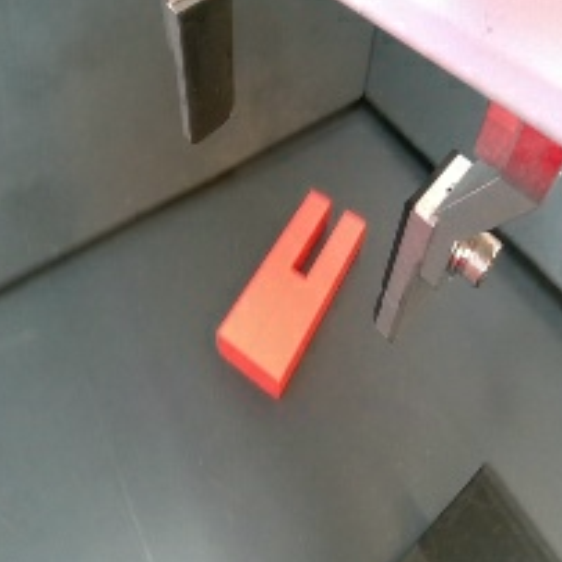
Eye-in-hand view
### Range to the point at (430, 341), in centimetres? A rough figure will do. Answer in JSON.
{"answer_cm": 25}

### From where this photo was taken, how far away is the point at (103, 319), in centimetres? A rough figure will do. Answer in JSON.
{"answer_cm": 25}

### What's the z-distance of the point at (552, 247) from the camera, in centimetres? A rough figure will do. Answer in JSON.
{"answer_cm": 26}

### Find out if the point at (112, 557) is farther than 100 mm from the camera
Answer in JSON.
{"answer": true}

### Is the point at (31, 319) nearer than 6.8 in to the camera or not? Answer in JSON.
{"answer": false}

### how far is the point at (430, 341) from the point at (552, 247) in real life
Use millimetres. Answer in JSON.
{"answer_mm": 89}

